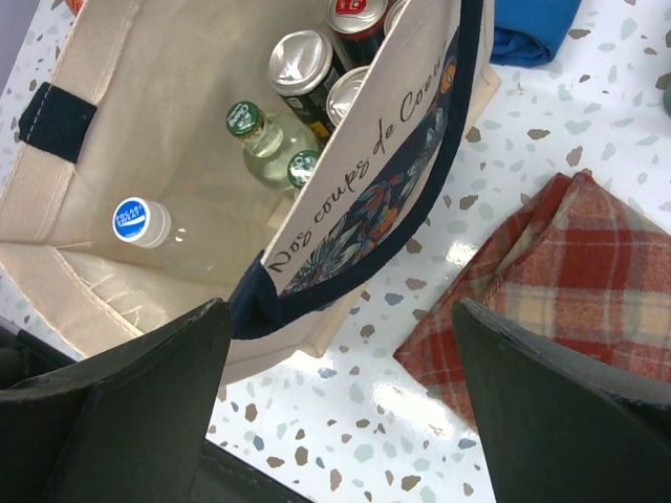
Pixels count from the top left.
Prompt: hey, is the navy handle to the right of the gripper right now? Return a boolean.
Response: False

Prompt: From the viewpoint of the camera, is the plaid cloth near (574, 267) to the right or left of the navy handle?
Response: right

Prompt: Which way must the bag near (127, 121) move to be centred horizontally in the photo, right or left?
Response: right

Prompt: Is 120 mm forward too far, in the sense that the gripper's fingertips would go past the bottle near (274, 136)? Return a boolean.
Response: False

